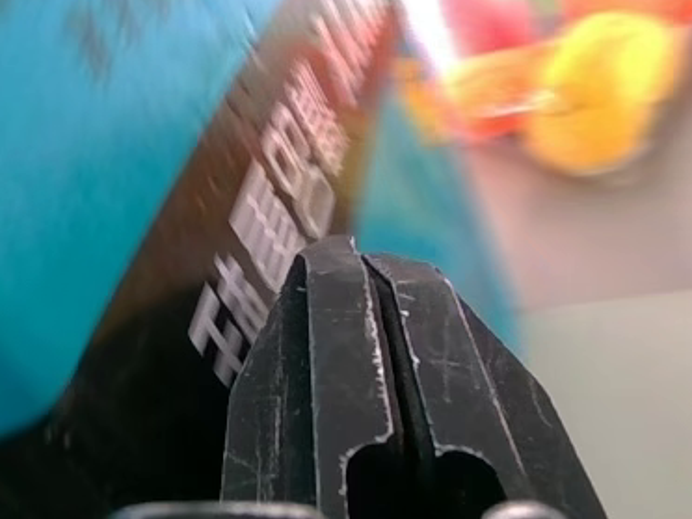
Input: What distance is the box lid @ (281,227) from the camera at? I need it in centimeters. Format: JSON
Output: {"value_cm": 10.8}
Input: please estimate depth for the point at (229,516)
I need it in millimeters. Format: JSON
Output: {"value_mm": 48}
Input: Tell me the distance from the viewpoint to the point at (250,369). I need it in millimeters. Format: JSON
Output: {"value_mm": 74}
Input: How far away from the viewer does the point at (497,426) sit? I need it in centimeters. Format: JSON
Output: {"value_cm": 6.5}
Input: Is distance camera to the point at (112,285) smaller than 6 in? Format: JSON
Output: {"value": true}
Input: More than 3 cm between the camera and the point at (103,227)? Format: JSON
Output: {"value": true}
